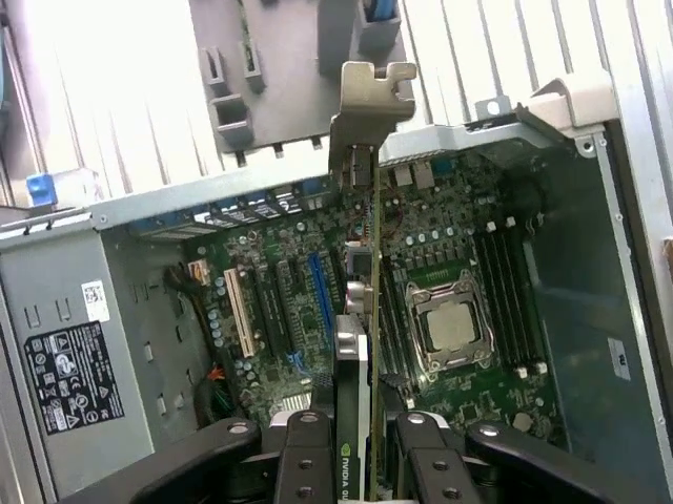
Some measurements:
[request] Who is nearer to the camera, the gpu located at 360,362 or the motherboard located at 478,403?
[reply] the gpu
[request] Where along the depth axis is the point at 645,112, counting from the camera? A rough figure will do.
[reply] about 44 cm
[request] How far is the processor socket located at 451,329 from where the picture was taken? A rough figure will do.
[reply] about 41 cm
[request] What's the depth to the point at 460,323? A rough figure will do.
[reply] about 41 cm
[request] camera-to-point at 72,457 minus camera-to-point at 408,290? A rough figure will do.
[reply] about -15 cm
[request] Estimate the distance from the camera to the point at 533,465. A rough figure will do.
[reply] about 9 cm
